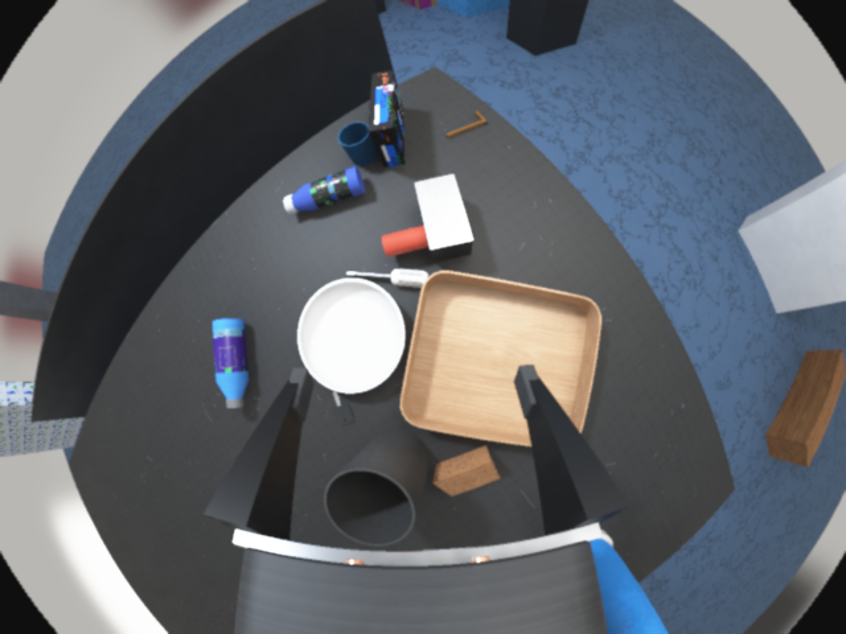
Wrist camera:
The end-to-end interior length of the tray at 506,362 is 21.9 cm.
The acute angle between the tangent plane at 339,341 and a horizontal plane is 0 deg.
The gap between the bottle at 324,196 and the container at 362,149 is 1.9 cm.
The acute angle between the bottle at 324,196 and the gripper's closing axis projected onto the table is 12 deg.
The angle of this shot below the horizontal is 81 deg.
